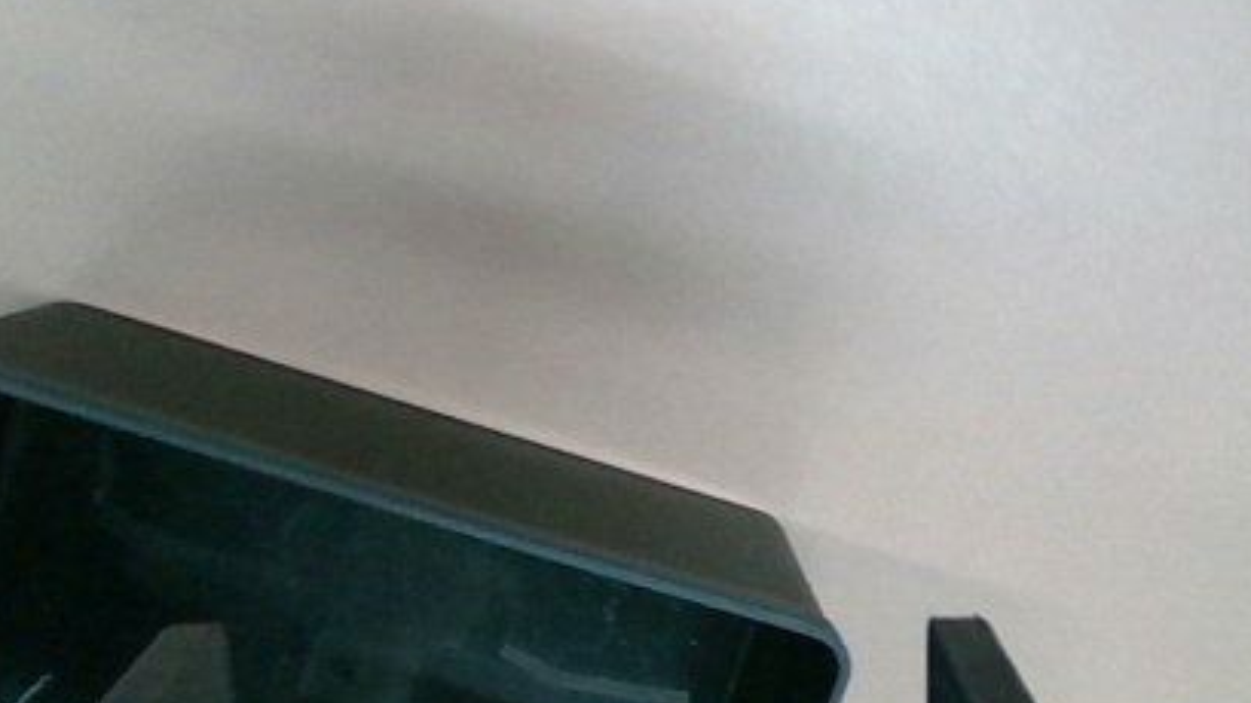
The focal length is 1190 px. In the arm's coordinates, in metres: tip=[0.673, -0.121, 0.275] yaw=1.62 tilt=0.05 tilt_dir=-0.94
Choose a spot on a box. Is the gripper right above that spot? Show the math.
Box: at (539, 677)
Where the gripper would land: (650, 266)
Gap right in the image ≈ -0.045 m
Gap up in the image ≈ -0.158 m
Image right, in the arm's axes = (cos(yaw), sin(yaw)) = (cos(1.62), sin(1.62)) = (-0.049, 0.999)
Image up, in the arm's axes = (-sin(yaw), cos(yaw)) = (-0.999, -0.049)
Move = gap right * image right + gap up * image up = -0.045 * (-0.049, 0.999) + (-0.158) * (-0.999, -0.049) = (0.160, -0.037) m
Target = tip + move = (0.673, -0.121) + (0.160, -0.037) = (0.833, -0.158) m
Distance to move = sqrt(0.160^2 + (-0.037)^2) = 0.164 m
Lined up (within 0.02 m)? 0.164 >= 0.02, so no
